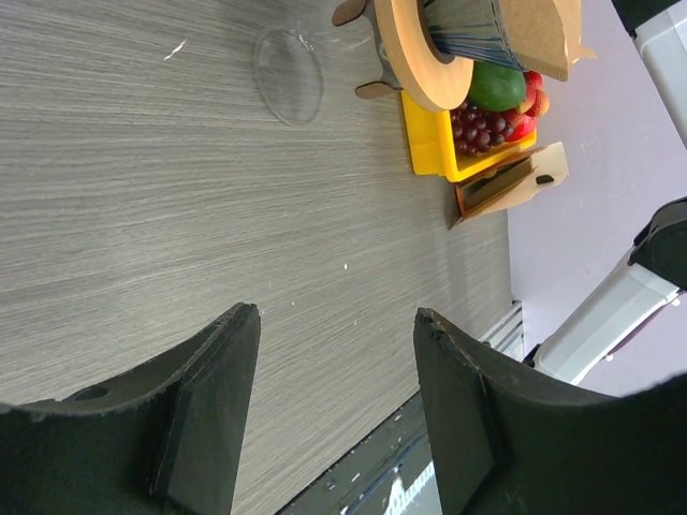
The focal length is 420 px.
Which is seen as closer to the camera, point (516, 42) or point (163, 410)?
point (163, 410)

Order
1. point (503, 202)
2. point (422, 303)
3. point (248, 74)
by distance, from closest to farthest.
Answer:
point (248, 74), point (422, 303), point (503, 202)

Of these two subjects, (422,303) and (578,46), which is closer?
(578,46)

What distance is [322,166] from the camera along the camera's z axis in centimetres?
40.5

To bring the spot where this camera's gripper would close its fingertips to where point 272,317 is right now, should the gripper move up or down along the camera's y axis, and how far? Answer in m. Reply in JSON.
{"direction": "down", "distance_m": 0.030}

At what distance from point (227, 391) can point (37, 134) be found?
0.678 feet

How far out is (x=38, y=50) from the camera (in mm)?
225

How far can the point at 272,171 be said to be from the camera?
35.5 cm

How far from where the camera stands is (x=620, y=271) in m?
0.447

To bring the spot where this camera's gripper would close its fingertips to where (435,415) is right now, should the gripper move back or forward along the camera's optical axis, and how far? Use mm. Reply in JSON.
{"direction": "back", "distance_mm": 34}

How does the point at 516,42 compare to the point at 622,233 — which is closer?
the point at 516,42

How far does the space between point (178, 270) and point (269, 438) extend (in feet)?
0.543

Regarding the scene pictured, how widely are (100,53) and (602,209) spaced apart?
0.802 metres

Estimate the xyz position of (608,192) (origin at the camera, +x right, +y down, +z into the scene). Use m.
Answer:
(0.474, -0.121, 0.750)

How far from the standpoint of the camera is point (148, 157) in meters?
0.273

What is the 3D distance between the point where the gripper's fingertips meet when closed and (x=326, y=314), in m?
0.264

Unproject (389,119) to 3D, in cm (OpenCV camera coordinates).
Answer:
(5.2, -16.4, 49.3)

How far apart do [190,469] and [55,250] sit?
20.5cm

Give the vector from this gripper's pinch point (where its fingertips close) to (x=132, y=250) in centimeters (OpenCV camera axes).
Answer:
(-13.1, -2.4, 11.6)

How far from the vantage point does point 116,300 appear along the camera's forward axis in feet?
0.846

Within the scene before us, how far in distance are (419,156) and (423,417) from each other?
34.1cm

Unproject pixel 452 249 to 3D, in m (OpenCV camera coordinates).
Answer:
(0.161, -0.015, 0.631)

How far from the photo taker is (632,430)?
43 mm

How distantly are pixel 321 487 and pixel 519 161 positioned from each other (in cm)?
48.2

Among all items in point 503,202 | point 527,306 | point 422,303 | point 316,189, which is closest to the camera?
point 316,189

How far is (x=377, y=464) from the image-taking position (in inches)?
18.81

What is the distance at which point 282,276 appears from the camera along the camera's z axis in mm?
365
